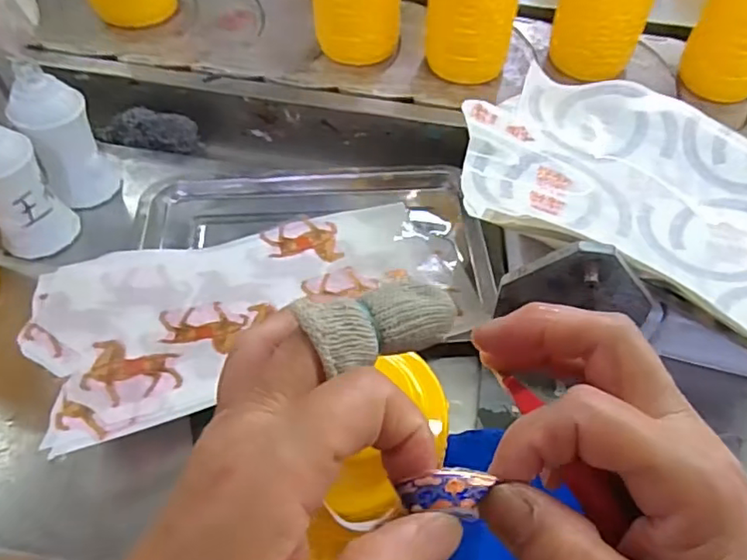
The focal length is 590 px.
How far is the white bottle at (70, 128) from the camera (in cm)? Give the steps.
Edges: (16, 63), (107, 203)
Physical span ≈ 14.0 cm
Span in the image = √((107 - 16)² + (203 - 63)²) = 167 px
Depth = focal length · physical span / span in the image = 590 · 14.0 / 167 = 49.5 cm
